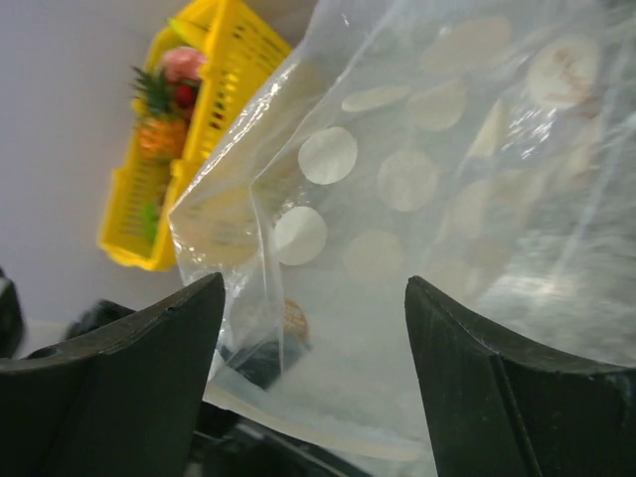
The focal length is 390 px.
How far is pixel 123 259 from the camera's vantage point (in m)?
0.619

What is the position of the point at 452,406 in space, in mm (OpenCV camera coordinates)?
(31, 41, 94)

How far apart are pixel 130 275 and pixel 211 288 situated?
2.439 feet

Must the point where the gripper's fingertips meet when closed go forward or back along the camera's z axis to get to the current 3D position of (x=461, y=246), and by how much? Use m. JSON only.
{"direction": "forward", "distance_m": 0.324}

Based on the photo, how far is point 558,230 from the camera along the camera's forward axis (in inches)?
15.89

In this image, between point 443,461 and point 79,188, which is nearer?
point 443,461

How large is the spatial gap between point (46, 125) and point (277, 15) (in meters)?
0.460

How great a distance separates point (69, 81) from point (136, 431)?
83.7cm

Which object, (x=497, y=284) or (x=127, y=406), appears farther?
(x=497, y=284)

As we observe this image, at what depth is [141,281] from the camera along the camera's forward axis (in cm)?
79.8

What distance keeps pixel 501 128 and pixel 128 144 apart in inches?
27.29

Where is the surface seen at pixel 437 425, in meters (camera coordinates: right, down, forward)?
(0.031, 0.052, 0.106)

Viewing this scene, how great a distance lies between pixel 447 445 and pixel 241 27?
2.075ft

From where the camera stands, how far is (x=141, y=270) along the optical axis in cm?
79.9

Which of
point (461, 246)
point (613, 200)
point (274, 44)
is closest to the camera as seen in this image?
point (613, 200)

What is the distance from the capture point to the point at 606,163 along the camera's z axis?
1.267ft

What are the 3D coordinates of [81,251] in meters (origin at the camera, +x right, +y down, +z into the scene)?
(-0.458, 0.029, 0.728)

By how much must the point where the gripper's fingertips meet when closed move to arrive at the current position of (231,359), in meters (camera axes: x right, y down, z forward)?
(-0.051, 0.055, 0.083)

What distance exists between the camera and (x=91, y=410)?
68mm

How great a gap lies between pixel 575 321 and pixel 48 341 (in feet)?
2.645

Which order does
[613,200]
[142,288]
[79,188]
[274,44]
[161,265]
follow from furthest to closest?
1. [142,288]
2. [79,188]
3. [274,44]
4. [161,265]
5. [613,200]

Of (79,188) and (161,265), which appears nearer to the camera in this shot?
(161,265)

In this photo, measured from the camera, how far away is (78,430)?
0.065 m

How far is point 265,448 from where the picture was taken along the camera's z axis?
635 millimetres

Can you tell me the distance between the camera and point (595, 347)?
0.359 metres

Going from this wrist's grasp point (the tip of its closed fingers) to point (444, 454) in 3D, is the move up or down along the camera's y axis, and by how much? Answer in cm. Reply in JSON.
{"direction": "down", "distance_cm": 3.8}

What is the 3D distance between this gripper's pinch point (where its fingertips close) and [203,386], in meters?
0.051
